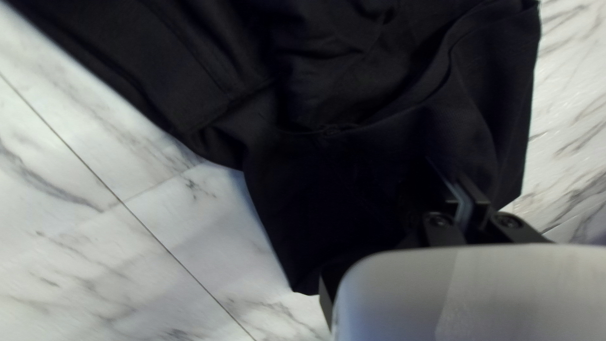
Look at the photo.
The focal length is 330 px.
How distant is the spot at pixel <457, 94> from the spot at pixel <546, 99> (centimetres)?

15.0

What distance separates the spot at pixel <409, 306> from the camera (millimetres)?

65

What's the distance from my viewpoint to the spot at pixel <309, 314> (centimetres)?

33.8

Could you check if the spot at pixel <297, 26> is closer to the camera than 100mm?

No

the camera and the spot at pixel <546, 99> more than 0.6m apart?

No

